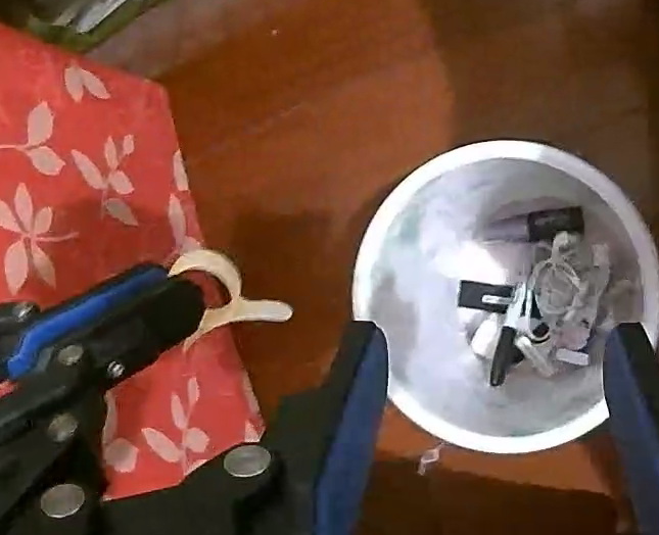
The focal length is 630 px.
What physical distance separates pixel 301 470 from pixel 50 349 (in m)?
0.096

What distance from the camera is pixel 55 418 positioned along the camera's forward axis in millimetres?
123

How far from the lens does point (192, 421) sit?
0.566 metres

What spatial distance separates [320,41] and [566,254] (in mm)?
337

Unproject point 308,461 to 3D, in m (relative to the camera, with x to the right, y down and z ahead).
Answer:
(-0.004, 0.027, 0.087)

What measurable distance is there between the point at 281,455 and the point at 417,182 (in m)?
0.309

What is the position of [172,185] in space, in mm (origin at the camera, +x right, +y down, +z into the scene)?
(-172, -83, 664)

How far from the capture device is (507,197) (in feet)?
1.541

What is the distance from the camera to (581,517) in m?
0.512

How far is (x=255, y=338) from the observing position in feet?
2.170

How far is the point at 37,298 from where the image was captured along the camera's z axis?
1.484 ft

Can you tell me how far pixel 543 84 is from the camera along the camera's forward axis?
0.530m

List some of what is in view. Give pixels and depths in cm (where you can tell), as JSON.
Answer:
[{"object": "round white plastic bin", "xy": [505, 422], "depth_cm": 39.6}, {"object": "red leaf-print gift bag", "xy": [79, 166], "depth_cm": 53.9}, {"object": "tangled white earphone cable", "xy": [559, 279]}]

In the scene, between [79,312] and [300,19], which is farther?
[300,19]

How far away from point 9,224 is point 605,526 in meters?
0.560

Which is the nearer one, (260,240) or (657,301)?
(657,301)

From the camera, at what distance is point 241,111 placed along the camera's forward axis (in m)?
0.671

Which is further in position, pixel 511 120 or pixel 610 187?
pixel 511 120
